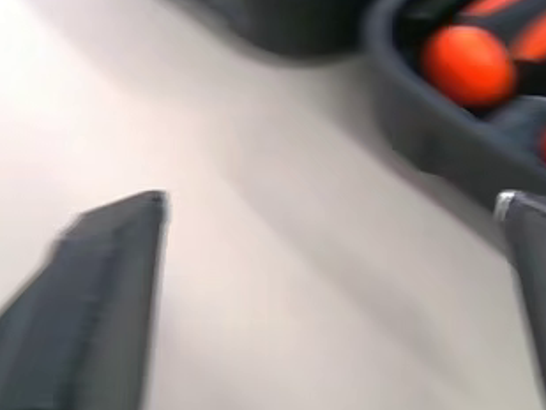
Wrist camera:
1. How far does the spot at pixel <368, 262> lie from the point of view of this shot? Roughly is fine.
16 cm.
2. what's the real distance the spot at pixel <36, 292> to the spot at pixel <488, 27>
Roughly is fine.
14 cm.
3. How far apart are the spot at pixel <92, 242> and the spot at pixel <428, 13> in real space, point to point? Roughly is fine.
13 cm.
4. Could you figure out which of the spot at pixel <370, 4> and the spot at pixel <251, 265> is farther away?
The spot at pixel <370, 4>.
5. What's the range from the camera to the spot at pixel <92, 242>? Roughly is fine.
8 cm.
